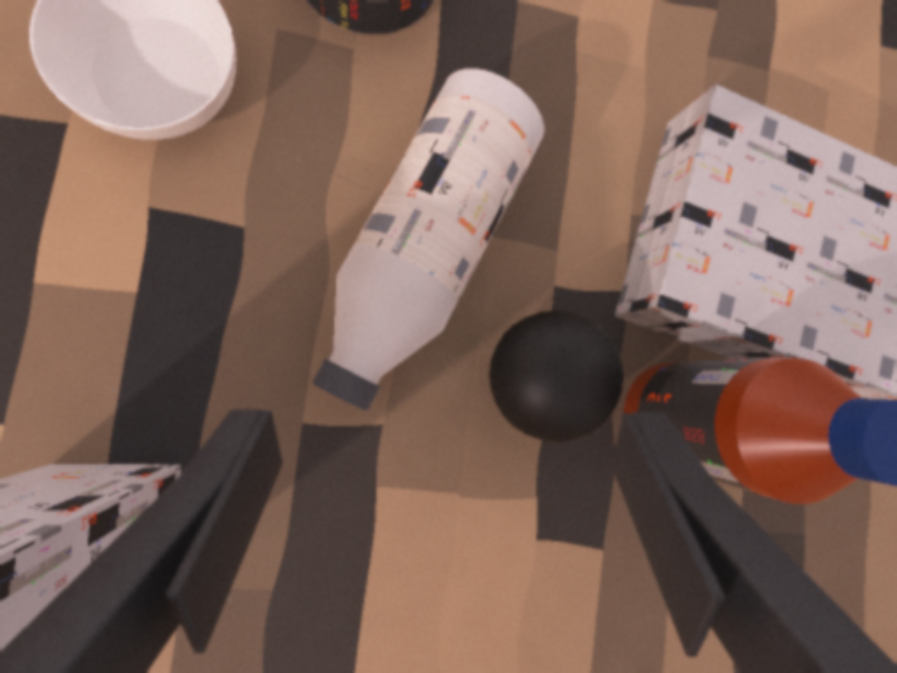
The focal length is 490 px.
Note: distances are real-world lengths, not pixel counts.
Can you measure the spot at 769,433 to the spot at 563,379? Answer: 8.3 centimetres.
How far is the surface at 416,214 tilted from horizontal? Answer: 17 degrees.
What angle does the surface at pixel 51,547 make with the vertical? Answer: 0 degrees.
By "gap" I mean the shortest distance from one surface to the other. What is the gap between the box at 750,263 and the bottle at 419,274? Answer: 8.1 centimetres.
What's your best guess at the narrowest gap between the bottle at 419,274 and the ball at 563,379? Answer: 2.8 centimetres.
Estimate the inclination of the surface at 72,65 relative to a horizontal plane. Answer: 52 degrees.
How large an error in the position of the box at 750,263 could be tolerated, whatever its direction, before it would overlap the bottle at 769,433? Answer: 1.4 centimetres.
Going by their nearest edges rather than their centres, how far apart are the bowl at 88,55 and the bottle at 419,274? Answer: 9.0 centimetres.
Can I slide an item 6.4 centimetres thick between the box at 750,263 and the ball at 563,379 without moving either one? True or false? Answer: False.
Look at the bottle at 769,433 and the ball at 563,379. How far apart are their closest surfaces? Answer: 2.7 centimetres.
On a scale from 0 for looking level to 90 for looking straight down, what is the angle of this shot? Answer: 79 degrees.
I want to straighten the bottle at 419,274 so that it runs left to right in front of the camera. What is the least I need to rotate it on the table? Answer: 63 degrees.
